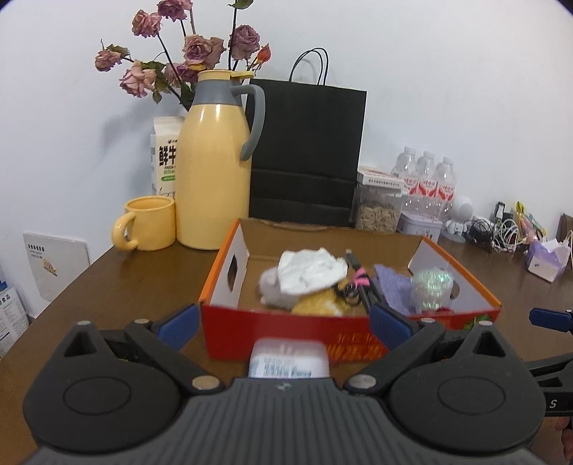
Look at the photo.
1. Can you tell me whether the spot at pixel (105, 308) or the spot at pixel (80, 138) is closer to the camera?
the spot at pixel (105, 308)
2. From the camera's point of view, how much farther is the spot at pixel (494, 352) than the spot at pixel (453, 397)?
around 21 millimeters
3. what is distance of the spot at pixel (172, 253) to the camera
around 432 millimeters
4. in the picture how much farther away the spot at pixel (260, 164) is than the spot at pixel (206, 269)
around 157 millimeters
